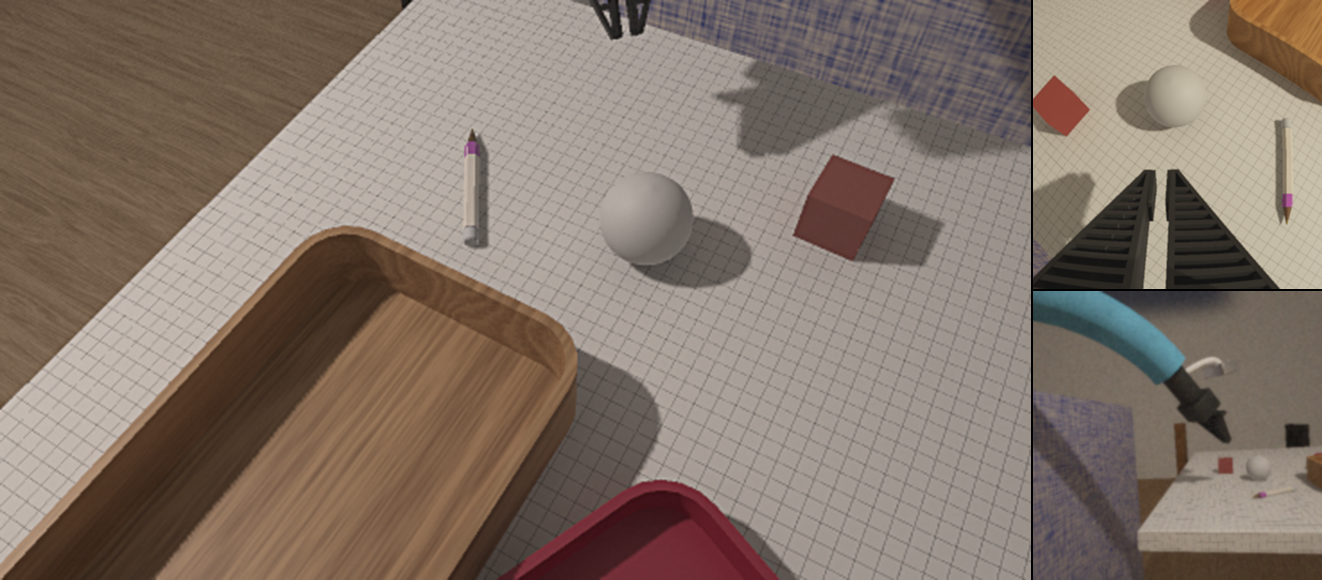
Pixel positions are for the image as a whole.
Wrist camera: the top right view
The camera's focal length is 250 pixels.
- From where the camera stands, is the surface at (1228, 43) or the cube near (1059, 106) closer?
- the cube near (1059, 106)
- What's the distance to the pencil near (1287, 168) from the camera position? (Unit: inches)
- 8.5 inches
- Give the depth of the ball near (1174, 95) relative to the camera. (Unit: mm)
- 198 millimetres
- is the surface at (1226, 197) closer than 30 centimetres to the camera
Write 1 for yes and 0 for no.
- 1
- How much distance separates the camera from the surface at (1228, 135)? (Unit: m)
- 0.240 metres
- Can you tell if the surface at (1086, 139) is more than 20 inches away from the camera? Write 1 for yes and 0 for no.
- 0
